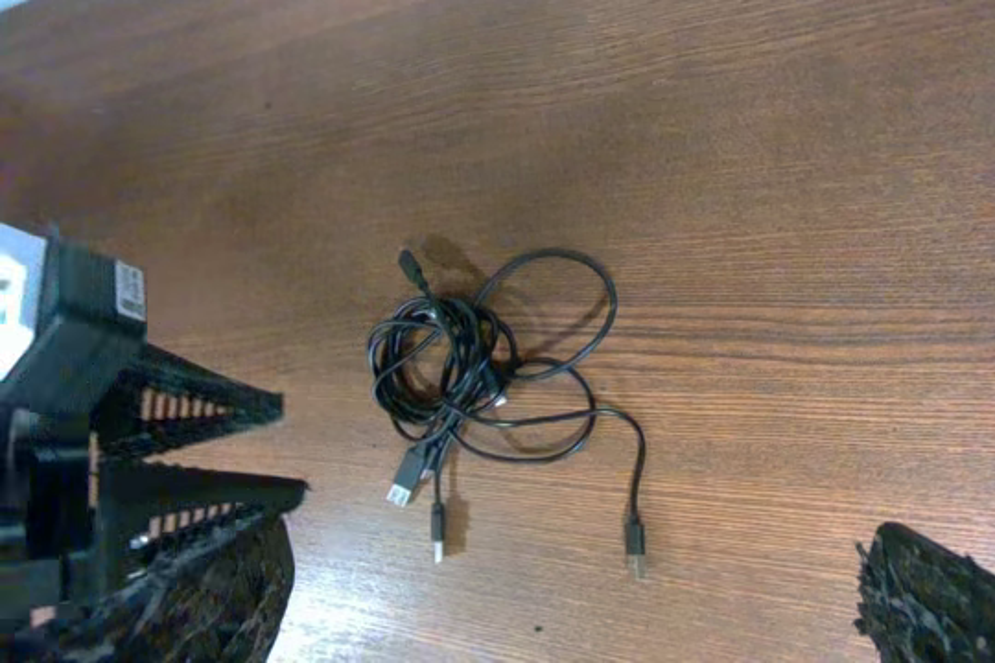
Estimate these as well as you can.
How far apart are the fingertips and the small plug @ (x=636, y=542)? Reply in plain English.
Answer: 24 cm in a straight line.
Along the viewing direction, how far away is the label tag @ (x=129, y=275)? Reply in plain English.
Answer: Roughly 20 cm from the viewpoint.
To center the gripper on the label tag @ (x=129, y=275), go left or right? Reply in plain English.
Answer: Left, judging by the image.
